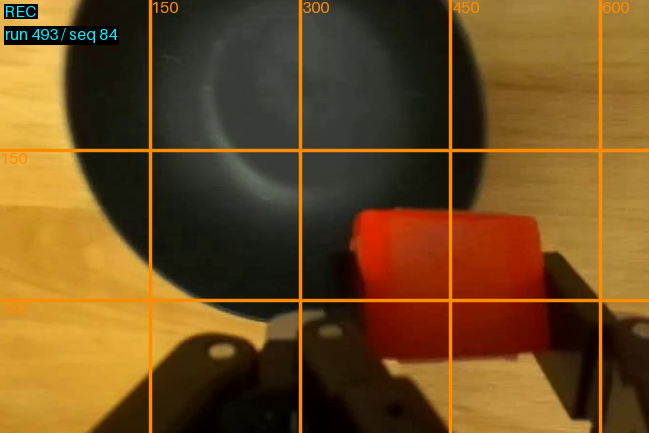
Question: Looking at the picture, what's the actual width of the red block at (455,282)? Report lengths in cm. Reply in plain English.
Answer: Around 4.2 centimeters, I'd say.

